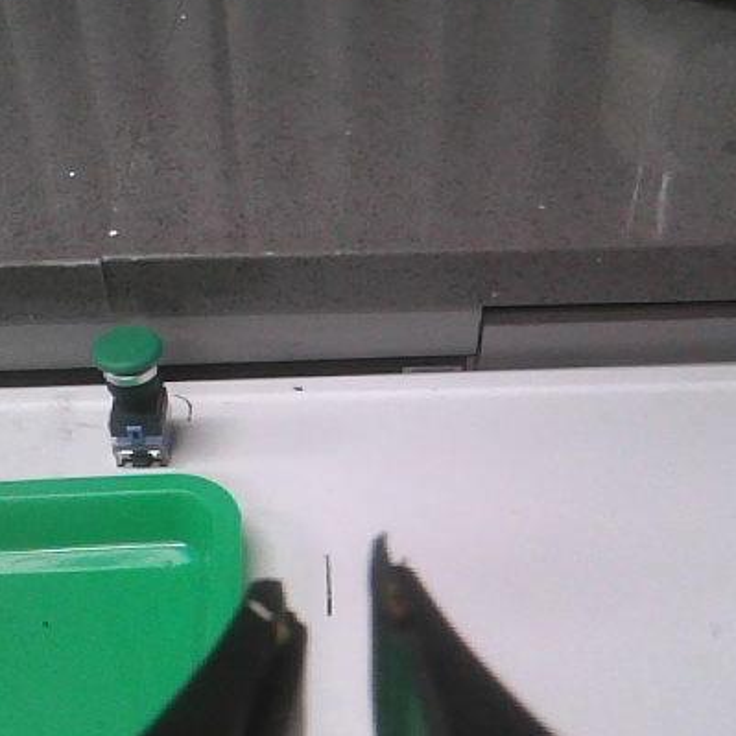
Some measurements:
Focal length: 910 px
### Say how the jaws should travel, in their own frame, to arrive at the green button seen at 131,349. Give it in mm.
left 104; down 76; forward 362

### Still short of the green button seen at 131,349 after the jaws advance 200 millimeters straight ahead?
Yes

